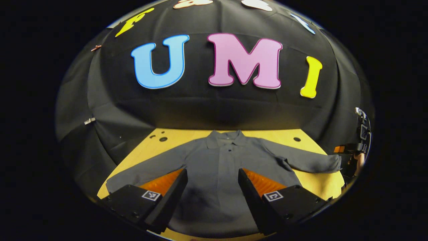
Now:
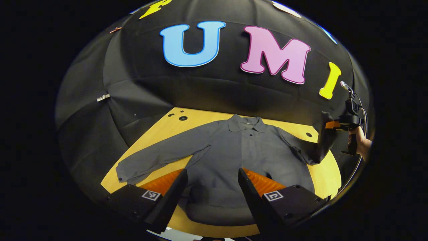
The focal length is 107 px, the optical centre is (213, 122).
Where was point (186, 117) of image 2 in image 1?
[166, 138]
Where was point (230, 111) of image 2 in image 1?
[209, 128]
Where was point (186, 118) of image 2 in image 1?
[166, 139]
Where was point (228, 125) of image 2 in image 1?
[206, 143]
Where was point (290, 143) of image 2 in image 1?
[274, 153]
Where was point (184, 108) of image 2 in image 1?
[165, 128]
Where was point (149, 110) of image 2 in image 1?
[133, 132]
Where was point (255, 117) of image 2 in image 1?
[235, 131]
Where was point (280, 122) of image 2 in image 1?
[263, 131]
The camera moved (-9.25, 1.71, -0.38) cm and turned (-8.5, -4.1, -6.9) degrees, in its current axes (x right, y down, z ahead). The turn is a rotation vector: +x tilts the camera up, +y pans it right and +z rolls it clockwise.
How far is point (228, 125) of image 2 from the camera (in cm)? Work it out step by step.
In image 1: (206, 143)
Lens distortion: small
With the camera's turn undone = (206, 143) rotated by (8.5, 4.1, 6.9) degrees = (212, 126)
Parallax in x = 212 − 228 = -16 px
Pixels from centre = 212 − 213 = -1 px
Depth = (focal length × move right − pixels from centre × move ahead) / parallax = (107 × (-9.25) − (-1) × (-0.38)) / (-16) = (-989.75 − 0.38) / (-16) = -990.13 / (-16) = 61.9 cm
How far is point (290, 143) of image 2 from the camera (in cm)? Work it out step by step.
In image 1: (274, 153)
Lens distortion: too large to triangulate
Depth ≈ 46.1 cm
